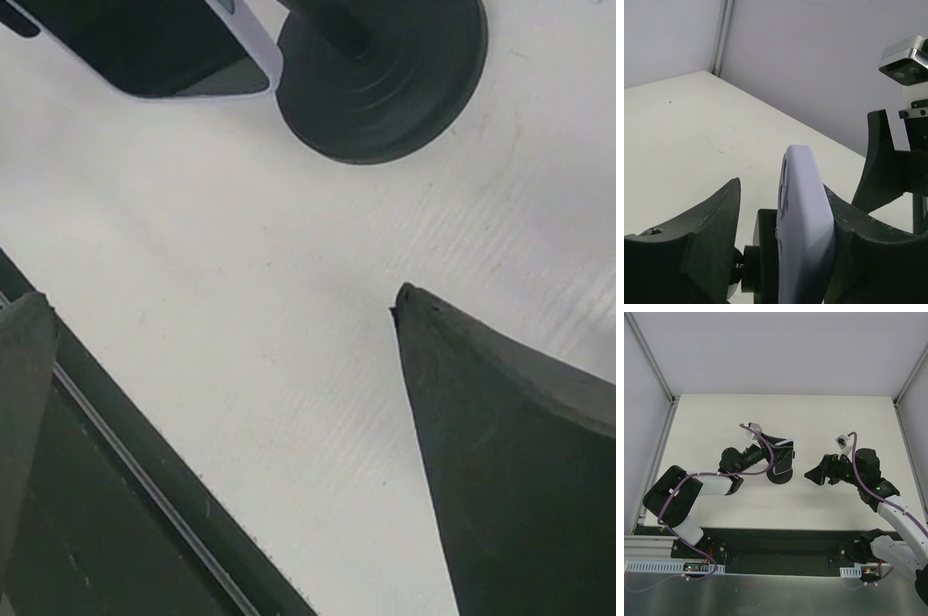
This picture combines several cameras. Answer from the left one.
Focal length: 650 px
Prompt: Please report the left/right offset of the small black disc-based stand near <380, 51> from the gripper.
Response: 74 mm right to line up with the small black disc-based stand near <380, 51>.

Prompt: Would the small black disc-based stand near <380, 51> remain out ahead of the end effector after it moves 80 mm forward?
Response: yes

